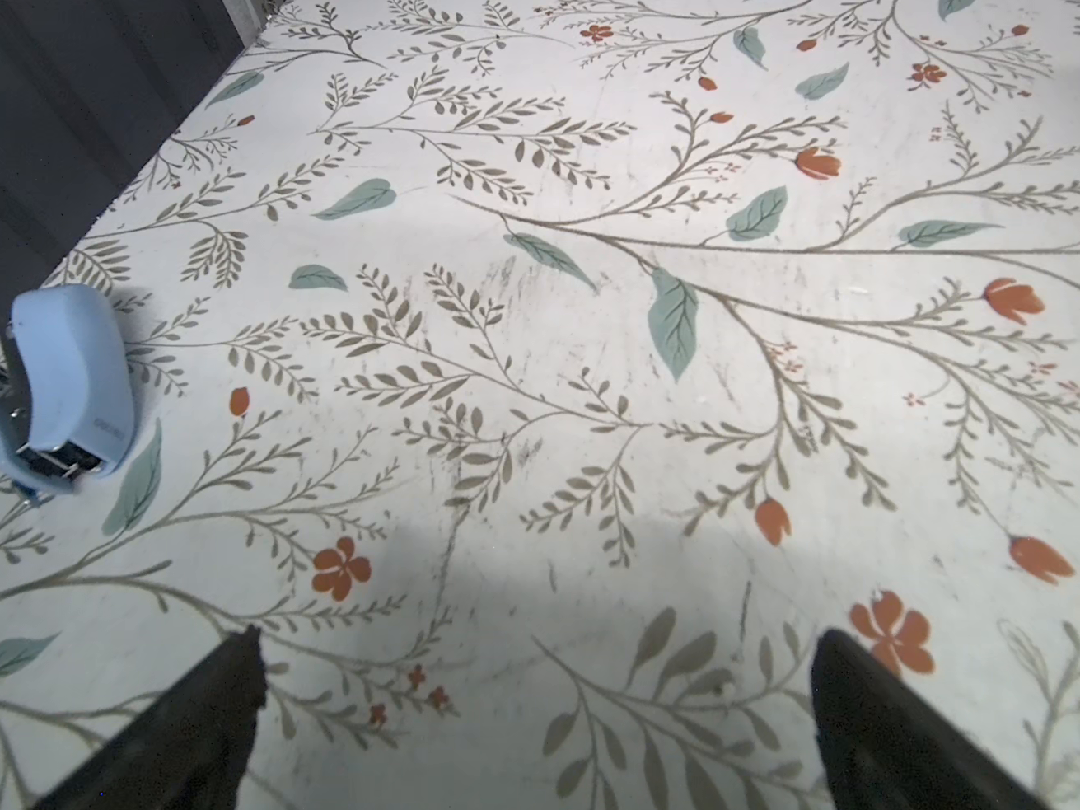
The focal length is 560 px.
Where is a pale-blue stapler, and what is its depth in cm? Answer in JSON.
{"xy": [47, 407], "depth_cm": 14.7}
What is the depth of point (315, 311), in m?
0.188
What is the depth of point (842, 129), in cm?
21.2
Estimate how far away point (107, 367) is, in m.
0.161
